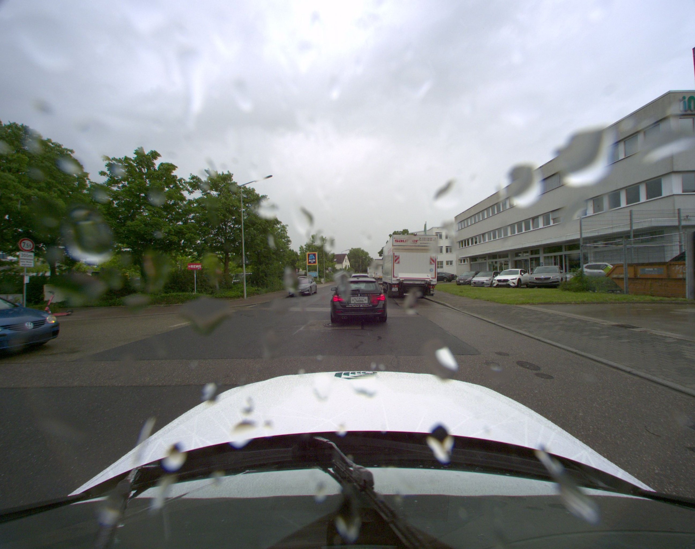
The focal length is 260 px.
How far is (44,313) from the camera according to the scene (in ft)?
19.2

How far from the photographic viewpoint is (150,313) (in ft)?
41.9

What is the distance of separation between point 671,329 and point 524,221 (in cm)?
3021

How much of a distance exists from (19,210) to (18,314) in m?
7.70

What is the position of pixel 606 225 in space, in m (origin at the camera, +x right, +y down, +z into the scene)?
(20.72, -3.81, 21.23)

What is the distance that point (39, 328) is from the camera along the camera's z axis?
5815mm

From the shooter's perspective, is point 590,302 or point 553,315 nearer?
point 553,315

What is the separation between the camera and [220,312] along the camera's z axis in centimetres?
1199

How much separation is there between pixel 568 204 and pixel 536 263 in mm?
11831

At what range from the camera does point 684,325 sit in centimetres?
624

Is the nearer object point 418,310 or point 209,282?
point 418,310

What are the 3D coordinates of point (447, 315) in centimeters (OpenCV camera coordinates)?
(356, 156, 974)

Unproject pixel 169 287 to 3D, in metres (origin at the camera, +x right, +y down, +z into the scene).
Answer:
(-12.86, 1.02, 18.30)

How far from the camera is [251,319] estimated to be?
30.9 feet

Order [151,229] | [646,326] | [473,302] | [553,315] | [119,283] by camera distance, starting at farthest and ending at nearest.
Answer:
[119,283], [151,229], [473,302], [553,315], [646,326]

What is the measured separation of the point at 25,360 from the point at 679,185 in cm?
3774

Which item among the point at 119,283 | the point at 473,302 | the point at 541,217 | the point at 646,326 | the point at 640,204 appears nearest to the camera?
the point at 646,326

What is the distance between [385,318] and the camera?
809 cm

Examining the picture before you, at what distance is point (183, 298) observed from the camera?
622 inches

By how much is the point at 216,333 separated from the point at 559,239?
2851 cm

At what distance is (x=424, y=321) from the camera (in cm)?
840

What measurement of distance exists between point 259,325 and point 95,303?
14.2m

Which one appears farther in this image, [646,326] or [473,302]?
[473,302]
